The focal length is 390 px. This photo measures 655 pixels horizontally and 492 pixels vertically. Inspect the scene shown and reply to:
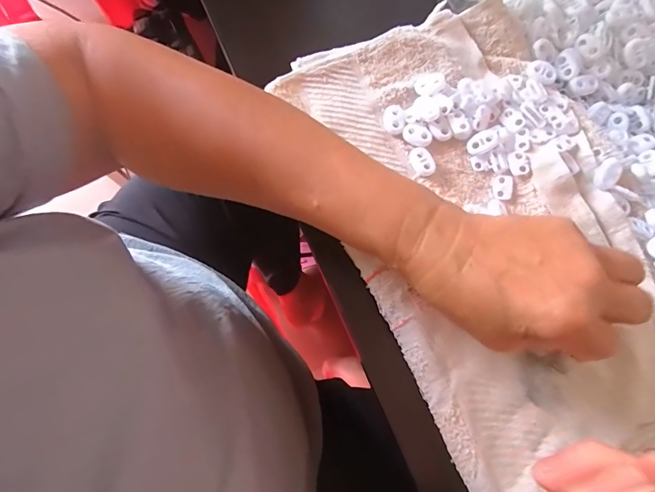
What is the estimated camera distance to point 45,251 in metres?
0.205

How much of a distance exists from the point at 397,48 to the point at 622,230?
21.3cm

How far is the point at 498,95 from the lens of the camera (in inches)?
11.46

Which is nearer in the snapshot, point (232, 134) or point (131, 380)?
point (131, 380)

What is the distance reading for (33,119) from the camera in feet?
0.643

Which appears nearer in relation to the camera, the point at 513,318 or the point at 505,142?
the point at 513,318

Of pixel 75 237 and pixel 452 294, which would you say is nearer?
pixel 452 294

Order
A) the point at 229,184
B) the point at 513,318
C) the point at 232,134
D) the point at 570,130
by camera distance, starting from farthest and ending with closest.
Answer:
the point at 570,130, the point at 229,184, the point at 232,134, the point at 513,318

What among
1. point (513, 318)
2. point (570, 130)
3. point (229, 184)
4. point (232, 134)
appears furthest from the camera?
point (570, 130)

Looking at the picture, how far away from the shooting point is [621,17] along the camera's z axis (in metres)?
0.299

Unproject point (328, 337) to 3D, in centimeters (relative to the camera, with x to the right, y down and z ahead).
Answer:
(0.2, 22.3, 94.0)

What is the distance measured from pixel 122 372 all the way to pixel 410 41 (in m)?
0.301

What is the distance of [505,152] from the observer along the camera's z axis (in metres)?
0.285

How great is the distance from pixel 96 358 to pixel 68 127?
124mm

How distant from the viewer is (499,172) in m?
0.286

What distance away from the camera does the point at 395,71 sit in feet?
1.003

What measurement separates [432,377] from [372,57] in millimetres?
242

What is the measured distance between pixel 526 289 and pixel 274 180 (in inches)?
5.73

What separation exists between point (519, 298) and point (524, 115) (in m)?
0.167

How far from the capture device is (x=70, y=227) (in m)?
0.241

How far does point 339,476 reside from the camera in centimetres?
50.0

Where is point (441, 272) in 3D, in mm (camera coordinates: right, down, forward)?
(60, 14, 206)

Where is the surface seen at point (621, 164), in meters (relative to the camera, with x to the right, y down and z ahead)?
(0.206, -0.057, 0.271)
